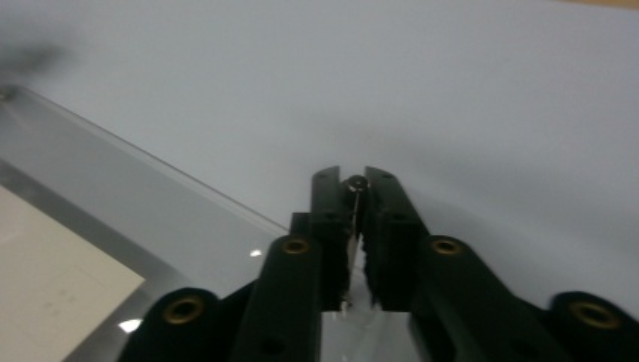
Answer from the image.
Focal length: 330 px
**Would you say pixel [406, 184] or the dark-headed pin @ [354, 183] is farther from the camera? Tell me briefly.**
For pixel [406, 184] versus the dark-headed pin @ [354, 183], the deeper object is pixel [406, 184].

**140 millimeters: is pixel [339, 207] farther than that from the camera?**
no

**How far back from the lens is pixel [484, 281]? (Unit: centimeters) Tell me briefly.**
From the viewpoint of this photo, pixel [484, 281] is 6.1 centimeters away.

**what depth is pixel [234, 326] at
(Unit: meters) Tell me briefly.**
From where the picture was taken, pixel [234, 326] is about 0.062 meters away.

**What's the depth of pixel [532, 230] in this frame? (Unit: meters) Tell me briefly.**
In camera coordinates, pixel [532, 230] has a depth of 0.135 meters.

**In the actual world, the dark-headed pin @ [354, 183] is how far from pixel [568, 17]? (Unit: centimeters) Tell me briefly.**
Between the dark-headed pin @ [354, 183] and pixel [568, 17], the distance is 18.1 centimeters.

